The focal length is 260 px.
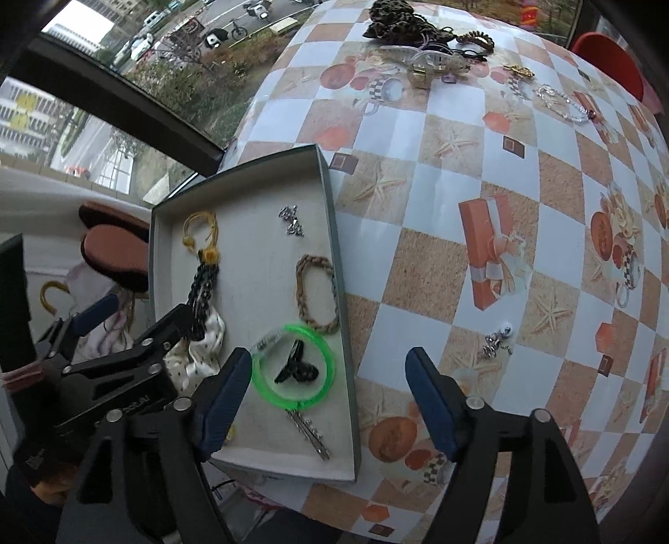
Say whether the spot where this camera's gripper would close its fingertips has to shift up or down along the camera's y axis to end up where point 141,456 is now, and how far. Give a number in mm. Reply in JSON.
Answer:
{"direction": "down", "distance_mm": 24}

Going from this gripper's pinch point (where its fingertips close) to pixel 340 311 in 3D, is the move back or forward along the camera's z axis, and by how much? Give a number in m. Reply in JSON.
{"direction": "forward", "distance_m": 0.055}

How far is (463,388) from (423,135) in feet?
0.77

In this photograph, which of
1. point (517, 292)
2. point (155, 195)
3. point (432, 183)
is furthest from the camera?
point (155, 195)

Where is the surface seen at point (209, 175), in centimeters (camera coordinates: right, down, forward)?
(-38.1, -35.5, 70.9)

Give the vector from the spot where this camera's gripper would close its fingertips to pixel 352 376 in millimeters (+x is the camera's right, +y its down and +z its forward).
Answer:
(18, 35, 65)

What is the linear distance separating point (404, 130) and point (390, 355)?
21.1 cm

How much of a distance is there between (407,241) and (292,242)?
10.0cm

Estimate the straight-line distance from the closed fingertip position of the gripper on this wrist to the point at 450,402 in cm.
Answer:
6.9

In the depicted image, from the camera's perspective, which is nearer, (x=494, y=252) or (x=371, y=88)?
(x=494, y=252)

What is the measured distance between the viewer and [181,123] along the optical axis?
51.5 centimetres

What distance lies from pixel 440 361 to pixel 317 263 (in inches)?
5.24

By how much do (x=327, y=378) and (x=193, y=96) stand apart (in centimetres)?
312.6

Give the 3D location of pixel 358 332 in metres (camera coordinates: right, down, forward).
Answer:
(0.025, 0.039, 0.211)

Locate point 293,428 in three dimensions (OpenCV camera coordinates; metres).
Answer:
(-0.033, 0.136, 0.216)

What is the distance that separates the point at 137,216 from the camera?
483 millimetres

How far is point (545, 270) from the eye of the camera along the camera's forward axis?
16.7cm

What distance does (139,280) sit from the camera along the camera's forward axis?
1.438 feet

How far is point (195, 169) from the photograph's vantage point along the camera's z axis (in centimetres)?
65.4

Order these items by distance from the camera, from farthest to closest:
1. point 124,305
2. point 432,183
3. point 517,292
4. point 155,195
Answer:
point 155,195 → point 124,305 → point 432,183 → point 517,292

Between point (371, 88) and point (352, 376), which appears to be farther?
point (371, 88)

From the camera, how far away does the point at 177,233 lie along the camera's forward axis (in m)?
0.27

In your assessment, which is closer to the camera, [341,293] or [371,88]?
[341,293]

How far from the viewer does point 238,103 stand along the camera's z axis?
151.1 centimetres

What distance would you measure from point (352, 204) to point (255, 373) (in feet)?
0.58

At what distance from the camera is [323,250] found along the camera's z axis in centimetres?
21.9

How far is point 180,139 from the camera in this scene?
0.52 m
